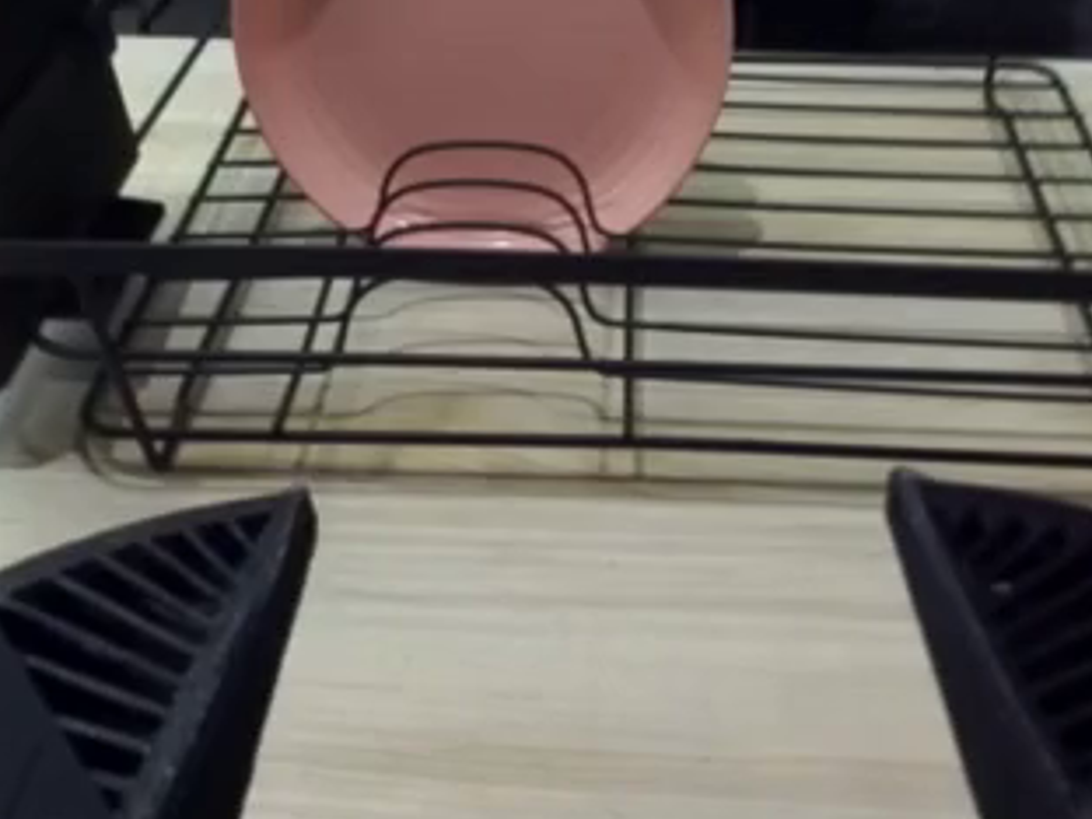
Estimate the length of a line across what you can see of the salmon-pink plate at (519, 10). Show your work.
True size ≈ 17.3 cm
Edges: (236, 10), (729, 10)
Size in the image = 729 - 236 = 493 px
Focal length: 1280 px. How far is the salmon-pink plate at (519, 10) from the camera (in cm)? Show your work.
Distance = focal length · true size / size in the image = 1280 · 17.3 / 493 = 44.9 cm
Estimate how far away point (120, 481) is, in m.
0.41
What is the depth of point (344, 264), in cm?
33.3
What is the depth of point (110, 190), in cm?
46.3
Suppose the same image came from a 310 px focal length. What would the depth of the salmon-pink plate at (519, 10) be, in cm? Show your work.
Distance = focal length · true size / size in the image = 310 · 17.3 / 493 = 10.9 cm
